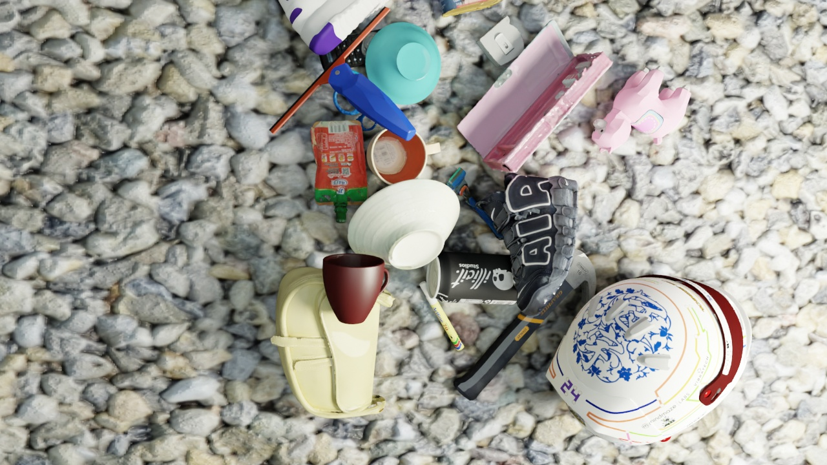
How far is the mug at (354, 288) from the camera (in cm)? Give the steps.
Opposite edges: (353, 253), (353, 324)
True span ~ 10.2 cm
Span in the image = 324 - 253 = 71 px
Focal length ~ 590 px
Distance from the camera = focal length * true span / span in the image = 590 * 10.2 / 71 = 84.8 cm
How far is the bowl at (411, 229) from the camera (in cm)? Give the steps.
Opposite edges: (348, 224), (456, 224)
True span ~ 15.9 cm
Span in the image = 456 - 348 = 108 px
Distance from the camera = focal length * true span / span in the image = 590 * 15.9 / 108 = 86.9 cm
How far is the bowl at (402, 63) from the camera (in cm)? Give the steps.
Opposite edges: (402, 21), (402, 105)
True span ~ 12.4 cm
Span in the image = 105 - 21 = 84 px
Distance from the camera = focal length * true span / span in the image = 590 * 12.4 / 84 = 87.1 cm
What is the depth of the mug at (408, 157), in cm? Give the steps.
Opposite edges: (366, 151), (440, 151)
True span ~ 11.0 cm
Span in the image = 440 - 366 = 74 px
Distance from the camera = focal length * true span / span in the image = 590 * 11.0 / 74 = 87.7 cm
